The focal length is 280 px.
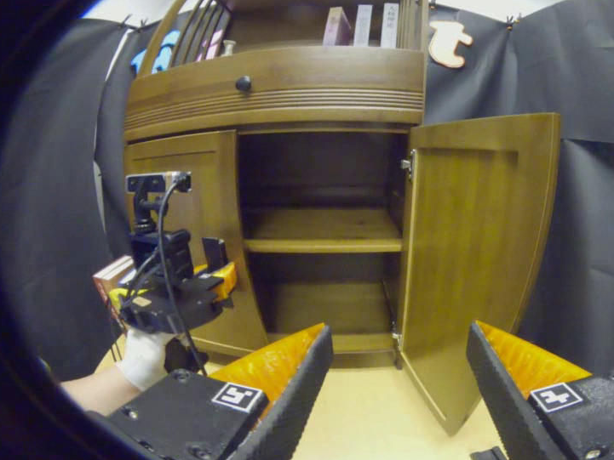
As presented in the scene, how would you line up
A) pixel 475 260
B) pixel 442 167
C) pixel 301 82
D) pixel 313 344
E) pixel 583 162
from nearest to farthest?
pixel 313 344 < pixel 475 260 < pixel 442 167 < pixel 301 82 < pixel 583 162

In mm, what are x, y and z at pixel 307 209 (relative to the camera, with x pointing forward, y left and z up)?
(708, -1, 60)

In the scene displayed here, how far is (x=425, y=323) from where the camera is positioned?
14.80 inches

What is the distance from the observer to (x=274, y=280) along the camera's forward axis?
0.876 meters

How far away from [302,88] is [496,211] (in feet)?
1.107

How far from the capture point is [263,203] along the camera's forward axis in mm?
790

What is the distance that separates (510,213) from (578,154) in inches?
28.57

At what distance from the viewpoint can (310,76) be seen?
357mm

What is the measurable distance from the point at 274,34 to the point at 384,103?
0.615 meters

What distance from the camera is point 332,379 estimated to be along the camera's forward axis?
21.62 inches

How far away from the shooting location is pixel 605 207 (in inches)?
15.18

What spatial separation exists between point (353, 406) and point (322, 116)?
0.619 meters

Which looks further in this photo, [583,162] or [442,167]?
[583,162]

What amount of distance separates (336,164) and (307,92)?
0.381 meters

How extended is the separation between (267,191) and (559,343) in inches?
43.97

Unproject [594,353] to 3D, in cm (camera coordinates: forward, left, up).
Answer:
(37.0, -79.0, -45.6)

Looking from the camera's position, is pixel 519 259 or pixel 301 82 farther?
pixel 301 82

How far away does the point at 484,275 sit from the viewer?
215 mm

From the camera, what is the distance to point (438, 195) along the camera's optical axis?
0.992ft

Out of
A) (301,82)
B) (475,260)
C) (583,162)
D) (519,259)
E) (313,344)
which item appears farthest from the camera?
(583,162)

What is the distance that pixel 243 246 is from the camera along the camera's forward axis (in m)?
0.473

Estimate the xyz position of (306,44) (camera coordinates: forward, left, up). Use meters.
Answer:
(0.651, 0.062, 0.627)
